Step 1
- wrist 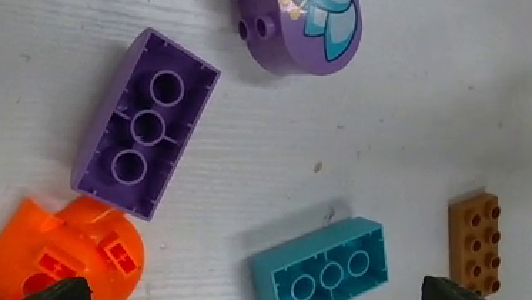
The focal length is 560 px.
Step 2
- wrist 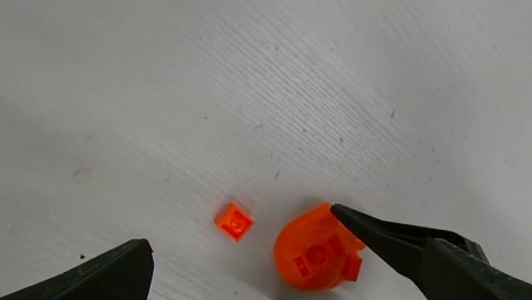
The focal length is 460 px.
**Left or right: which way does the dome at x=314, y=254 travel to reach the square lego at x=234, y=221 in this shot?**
left

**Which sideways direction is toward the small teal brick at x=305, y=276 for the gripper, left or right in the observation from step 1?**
right

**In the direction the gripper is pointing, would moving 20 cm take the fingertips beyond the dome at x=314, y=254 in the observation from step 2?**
yep

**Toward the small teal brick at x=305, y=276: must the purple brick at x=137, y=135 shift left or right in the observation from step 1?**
right

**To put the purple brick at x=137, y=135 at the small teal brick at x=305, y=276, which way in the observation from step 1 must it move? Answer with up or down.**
down

